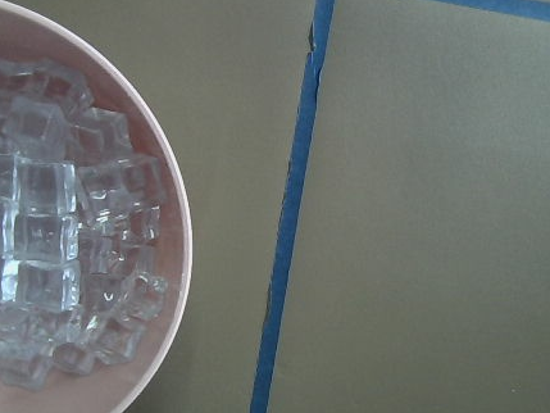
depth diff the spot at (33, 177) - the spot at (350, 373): -6.6 cm.
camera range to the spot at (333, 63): 33.8 cm.
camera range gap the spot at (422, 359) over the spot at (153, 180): 7.1 cm.
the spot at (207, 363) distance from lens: 34.6 cm.
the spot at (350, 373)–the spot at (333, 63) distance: 18.1 cm.
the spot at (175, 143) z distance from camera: 33.8 cm.
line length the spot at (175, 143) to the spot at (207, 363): 13.0 cm.
